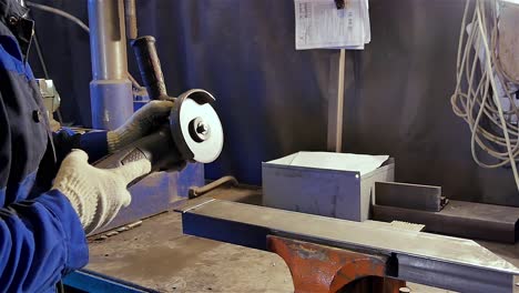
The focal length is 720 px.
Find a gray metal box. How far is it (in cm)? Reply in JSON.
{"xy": [322, 189], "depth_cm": 168.4}
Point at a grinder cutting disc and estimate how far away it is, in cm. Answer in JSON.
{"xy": [196, 127], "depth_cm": 130.9}
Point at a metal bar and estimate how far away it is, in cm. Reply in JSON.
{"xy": [337, 109], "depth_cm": 191.7}
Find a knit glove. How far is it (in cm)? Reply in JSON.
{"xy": [97, 188], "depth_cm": 113.0}
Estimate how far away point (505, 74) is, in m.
1.637
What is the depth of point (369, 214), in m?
1.688
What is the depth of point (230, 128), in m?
2.214
